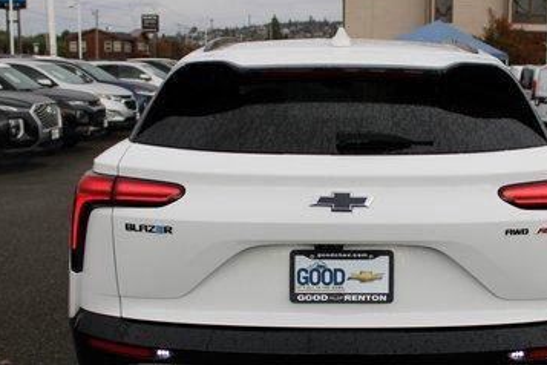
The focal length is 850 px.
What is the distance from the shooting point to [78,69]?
70.5 ft

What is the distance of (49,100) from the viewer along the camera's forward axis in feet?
48.1

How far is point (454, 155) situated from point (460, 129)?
153 mm

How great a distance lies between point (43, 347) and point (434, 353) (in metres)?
3.08

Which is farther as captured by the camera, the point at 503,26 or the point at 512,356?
the point at 503,26

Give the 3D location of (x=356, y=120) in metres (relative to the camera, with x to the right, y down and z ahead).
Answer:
(0.28, -0.21, 2.93)

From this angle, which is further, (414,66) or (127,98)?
(127,98)

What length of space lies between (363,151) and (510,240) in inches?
22.0

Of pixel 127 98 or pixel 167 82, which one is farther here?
pixel 127 98

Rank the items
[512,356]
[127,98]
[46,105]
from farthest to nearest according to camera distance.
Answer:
[127,98], [46,105], [512,356]

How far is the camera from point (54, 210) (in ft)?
33.4

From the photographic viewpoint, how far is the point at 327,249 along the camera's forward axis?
8.84ft

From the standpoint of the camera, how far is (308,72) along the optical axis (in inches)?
122

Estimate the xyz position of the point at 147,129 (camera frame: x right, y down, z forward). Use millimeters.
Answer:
(-443, -187, 3084)

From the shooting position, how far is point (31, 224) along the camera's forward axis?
30.4 ft

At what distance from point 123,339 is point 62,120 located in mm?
13370

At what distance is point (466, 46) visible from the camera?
3.68 meters

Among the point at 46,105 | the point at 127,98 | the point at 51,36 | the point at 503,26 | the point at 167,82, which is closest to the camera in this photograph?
the point at 167,82

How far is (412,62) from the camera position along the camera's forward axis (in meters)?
3.09

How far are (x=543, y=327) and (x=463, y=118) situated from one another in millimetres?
762

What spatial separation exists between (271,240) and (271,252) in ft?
0.18

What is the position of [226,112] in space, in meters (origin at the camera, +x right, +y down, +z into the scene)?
(-0.16, -0.24, 3.02)

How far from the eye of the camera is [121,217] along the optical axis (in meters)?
2.82
